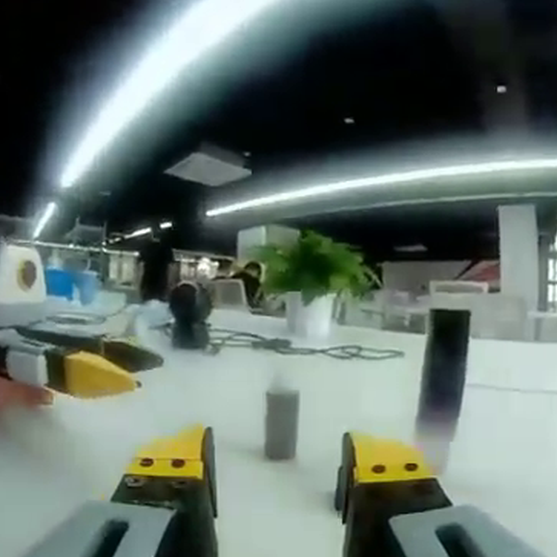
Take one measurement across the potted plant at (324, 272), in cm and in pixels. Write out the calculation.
True span ≈ 25.0 cm
Endpoints: (285, 297), (357, 253)
Span in the image = sqrt((357 - 285)^2 + (297 - 253)^2) = 84 px
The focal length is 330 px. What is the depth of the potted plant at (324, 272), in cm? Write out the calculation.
Distance from the camera = focal length * true span / span in the image = 330 * 25.0 / 84 = 98.2 cm
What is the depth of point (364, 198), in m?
4.59
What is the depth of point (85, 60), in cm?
183.5
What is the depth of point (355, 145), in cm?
343.8
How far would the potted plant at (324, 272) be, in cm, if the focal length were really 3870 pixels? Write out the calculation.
Distance from the camera = focal length * true span / span in the image = 3870 * 25.0 / 84 = 1151.8 cm
